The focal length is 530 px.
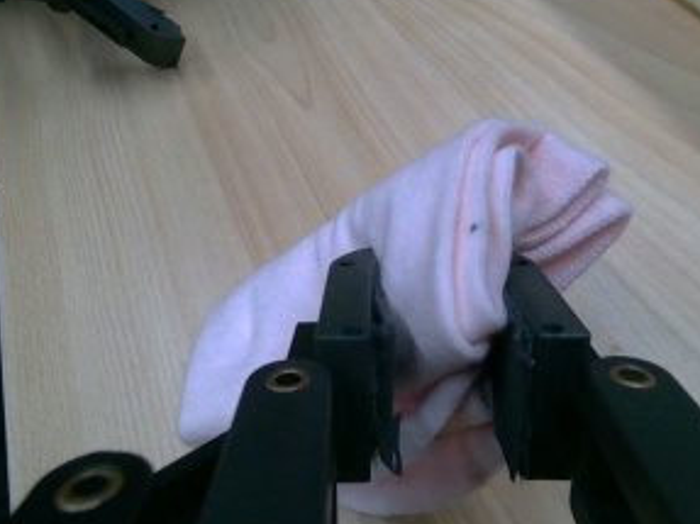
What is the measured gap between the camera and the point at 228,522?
0.05 meters

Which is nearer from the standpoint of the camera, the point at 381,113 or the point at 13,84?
the point at 381,113

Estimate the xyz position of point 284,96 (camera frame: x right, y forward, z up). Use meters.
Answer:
(-0.026, 0.211, 0.066)

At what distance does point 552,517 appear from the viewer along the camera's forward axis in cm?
11.7

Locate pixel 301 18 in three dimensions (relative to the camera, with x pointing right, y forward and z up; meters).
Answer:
(-0.021, 0.238, 0.110)

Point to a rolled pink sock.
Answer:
[454,235]

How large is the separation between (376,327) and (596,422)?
31 millimetres

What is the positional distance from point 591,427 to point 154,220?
163 millimetres

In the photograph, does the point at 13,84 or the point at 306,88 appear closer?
the point at 306,88

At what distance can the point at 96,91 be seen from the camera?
0.24 m

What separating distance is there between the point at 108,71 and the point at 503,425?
0.24m

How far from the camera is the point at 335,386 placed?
0.07m

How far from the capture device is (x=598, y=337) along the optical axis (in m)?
0.14

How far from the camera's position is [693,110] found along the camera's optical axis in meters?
0.17

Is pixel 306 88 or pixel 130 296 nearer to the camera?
pixel 130 296

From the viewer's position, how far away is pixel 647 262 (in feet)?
0.47

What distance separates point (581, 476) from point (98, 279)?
16.1 cm

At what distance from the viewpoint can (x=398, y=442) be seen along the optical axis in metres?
0.09
